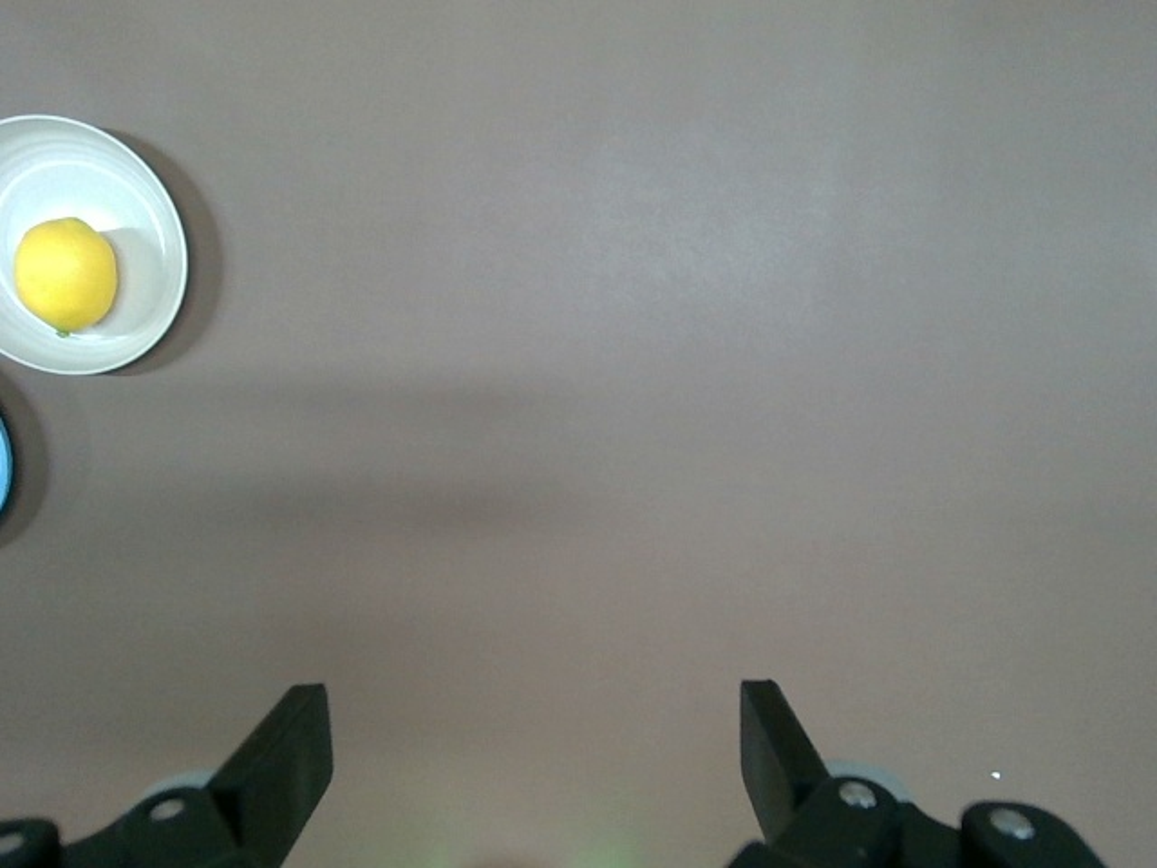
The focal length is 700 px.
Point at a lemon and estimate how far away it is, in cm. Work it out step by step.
Location: (67, 273)
Opposite edges: (36, 316), (97, 232)
Apparent size = √((97 - 36)² + (316 - 232)²) = 104 px
True size ≈ 7.6 cm
Depth = focal length · true size / apparent size = 700 · 7.6 / 104 = 51.2 cm
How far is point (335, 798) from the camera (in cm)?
65.9
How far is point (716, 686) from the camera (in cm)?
64.6
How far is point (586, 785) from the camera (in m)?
0.662
